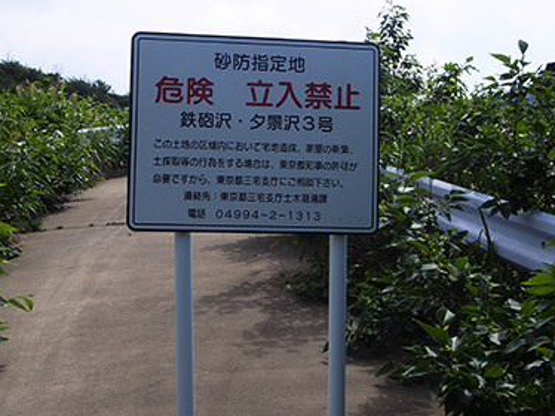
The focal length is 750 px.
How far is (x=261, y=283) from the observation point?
6.37 m

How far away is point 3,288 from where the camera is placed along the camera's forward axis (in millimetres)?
6147

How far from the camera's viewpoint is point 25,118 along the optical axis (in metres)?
9.64

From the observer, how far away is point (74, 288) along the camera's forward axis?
616 centimetres

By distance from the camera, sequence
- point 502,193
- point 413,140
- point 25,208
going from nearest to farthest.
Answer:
point 502,193 → point 413,140 → point 25,208

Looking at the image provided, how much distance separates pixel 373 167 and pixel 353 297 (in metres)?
2.90

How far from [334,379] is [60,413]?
175cm

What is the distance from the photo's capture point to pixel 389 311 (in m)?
4.73

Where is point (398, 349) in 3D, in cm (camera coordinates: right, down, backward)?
(77, 90, -489)

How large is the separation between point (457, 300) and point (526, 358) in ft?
4.09

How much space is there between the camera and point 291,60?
2.89 m

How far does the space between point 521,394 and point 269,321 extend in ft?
9.84

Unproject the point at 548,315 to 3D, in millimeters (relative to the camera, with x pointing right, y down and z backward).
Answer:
(827, 327, -2333)

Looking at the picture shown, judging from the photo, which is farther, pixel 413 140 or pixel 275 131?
pixel 413 140

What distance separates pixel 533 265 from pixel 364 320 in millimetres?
1167

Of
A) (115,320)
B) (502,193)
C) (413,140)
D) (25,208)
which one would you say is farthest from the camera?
(25,208)

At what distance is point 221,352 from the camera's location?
191 inches

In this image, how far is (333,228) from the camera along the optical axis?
297 centimetres

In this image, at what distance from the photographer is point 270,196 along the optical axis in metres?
2.90

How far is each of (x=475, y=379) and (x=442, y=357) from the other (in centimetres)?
31

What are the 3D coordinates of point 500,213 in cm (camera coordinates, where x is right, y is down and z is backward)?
(131, 3, -444)

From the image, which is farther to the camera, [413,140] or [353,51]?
[413,140]

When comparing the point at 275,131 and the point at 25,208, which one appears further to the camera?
the point at 25,208
